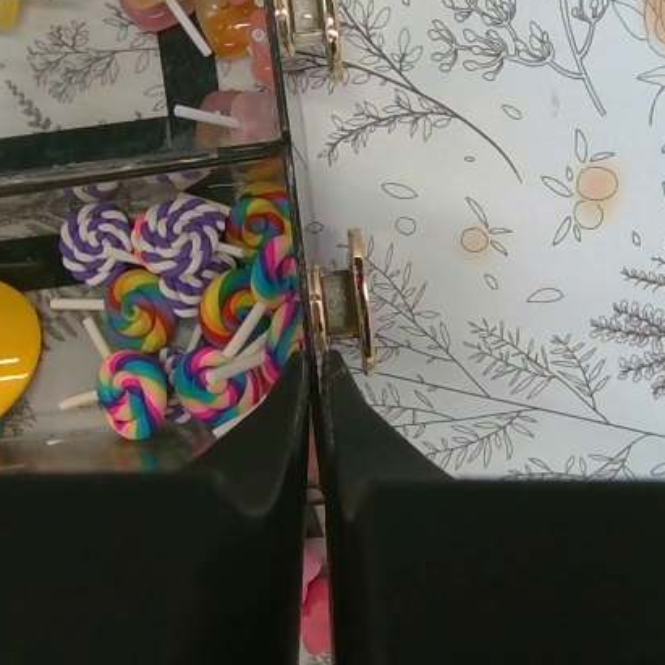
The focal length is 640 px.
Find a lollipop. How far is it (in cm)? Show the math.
Location: (97, 232)
Edges: (61, 260), (129, 226)
Span in pixels = sqrt((129 - 61)**2 + (260 - 226)**2) = 76 px
True span ~ 2.4 cm
Distance = focal length * true span / span in pixels = 640 * 2.4 / 76 = 20.2 cm
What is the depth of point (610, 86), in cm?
19.8
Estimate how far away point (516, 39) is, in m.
0.197
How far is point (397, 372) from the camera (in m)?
0.209
